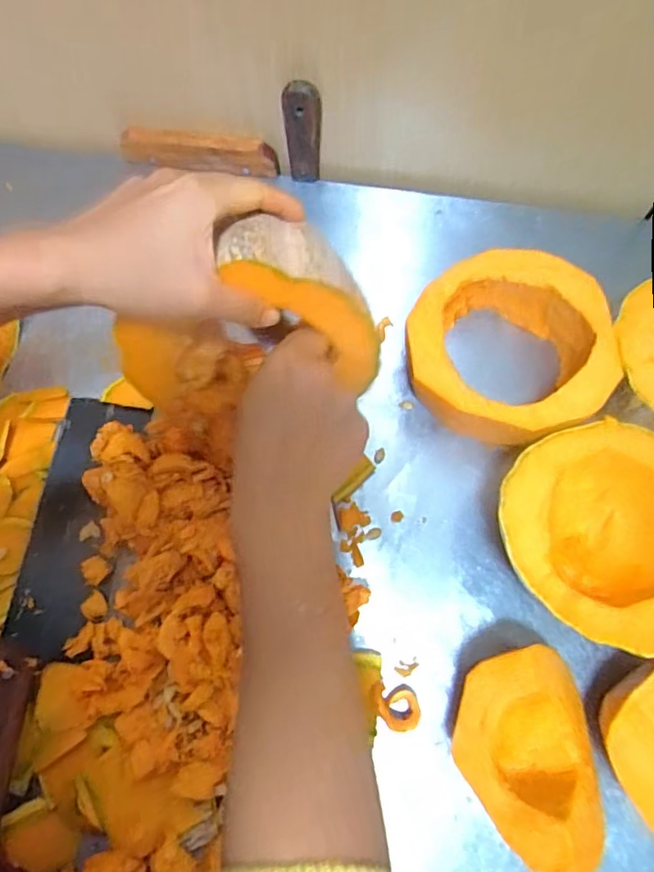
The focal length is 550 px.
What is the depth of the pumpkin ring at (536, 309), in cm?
43.3
